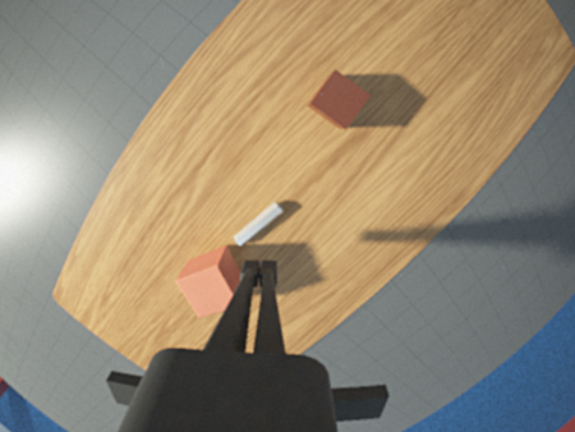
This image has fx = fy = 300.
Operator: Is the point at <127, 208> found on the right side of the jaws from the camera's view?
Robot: no
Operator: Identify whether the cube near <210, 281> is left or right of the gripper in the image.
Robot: left
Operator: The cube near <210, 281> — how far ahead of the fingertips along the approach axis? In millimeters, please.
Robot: 8 mm
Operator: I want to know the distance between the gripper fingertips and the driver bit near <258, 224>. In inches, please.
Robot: 1.4 in
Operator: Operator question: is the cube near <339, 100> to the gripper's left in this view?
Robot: no
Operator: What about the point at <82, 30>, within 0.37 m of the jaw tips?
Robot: yes
